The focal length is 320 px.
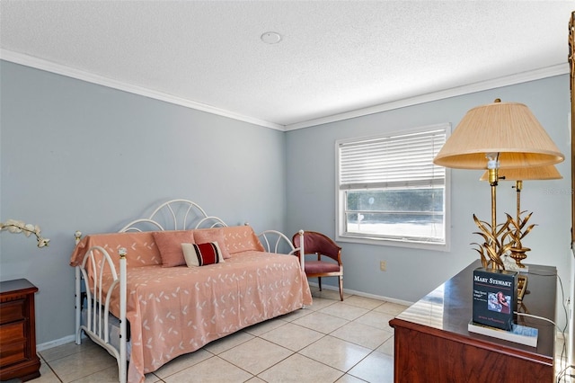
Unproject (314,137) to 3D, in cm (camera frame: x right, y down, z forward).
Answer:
(40, -78, 457)

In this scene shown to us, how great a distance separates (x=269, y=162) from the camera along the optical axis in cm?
467

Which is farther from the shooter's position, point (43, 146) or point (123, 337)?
point (43, 146)

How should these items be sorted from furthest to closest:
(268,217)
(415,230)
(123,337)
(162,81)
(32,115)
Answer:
(268,217)
(415,230)
(162,81)
(32,115)
(123,337)

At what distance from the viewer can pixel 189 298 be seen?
2.49 m

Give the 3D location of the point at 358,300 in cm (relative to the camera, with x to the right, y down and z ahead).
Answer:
(86, 133, 386)

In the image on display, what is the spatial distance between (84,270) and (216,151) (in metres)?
1.94

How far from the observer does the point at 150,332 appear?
2230 millimetres

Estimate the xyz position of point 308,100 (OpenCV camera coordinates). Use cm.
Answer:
(24, -106, 367)

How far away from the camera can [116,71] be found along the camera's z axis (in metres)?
2.85

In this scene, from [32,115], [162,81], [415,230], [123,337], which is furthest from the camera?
[415,230]

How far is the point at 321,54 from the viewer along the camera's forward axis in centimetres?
254

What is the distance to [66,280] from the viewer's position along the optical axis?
2.76 metres

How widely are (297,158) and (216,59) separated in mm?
2357

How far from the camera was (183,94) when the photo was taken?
3.47 metres

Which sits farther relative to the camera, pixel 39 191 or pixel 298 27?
pixel 39 191

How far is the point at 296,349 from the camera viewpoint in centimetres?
262

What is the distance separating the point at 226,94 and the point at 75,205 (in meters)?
1.82

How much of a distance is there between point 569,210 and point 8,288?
443cm

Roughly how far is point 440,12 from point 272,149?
304 centimetres

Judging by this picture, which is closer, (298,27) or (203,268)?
(298,27)

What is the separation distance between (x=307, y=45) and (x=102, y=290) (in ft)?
7.97

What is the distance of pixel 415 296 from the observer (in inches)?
142
